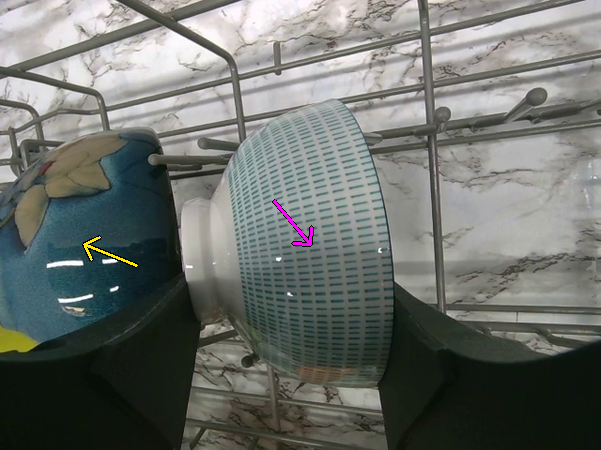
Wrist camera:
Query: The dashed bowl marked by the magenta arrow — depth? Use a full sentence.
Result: The range from the camera to the dashed bowl marked by the magenta arrow is 0.104m.
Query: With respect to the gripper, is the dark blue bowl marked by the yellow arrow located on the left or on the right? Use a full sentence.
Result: To center on the dark blue bowl marked by the yellow arrow, the arm must translate left.
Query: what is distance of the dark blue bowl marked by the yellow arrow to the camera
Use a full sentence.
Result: Along the camera's viewing axis, the dark blue bowl marked by the yellow arrow is 0.135m out.
